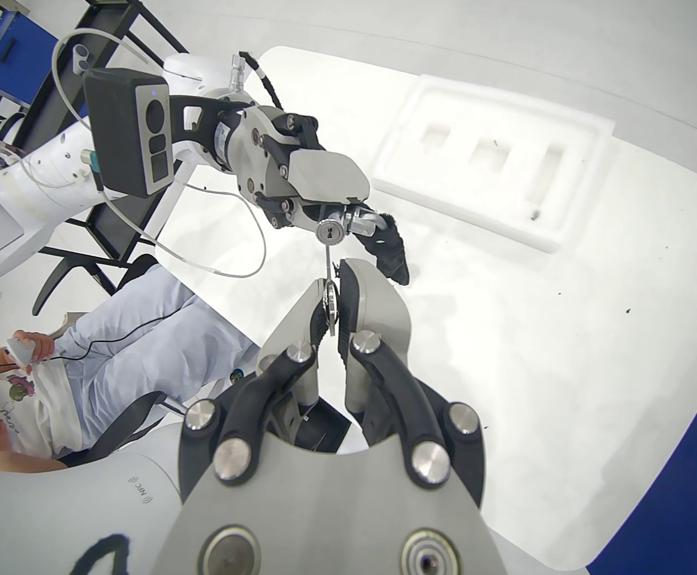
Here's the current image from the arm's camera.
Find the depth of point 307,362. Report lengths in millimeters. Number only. 83
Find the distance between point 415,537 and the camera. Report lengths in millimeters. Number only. 48
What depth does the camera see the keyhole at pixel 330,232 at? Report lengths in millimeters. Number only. 162
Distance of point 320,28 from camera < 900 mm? no
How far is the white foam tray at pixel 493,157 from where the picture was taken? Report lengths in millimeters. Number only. 400
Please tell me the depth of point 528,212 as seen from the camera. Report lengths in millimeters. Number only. 377
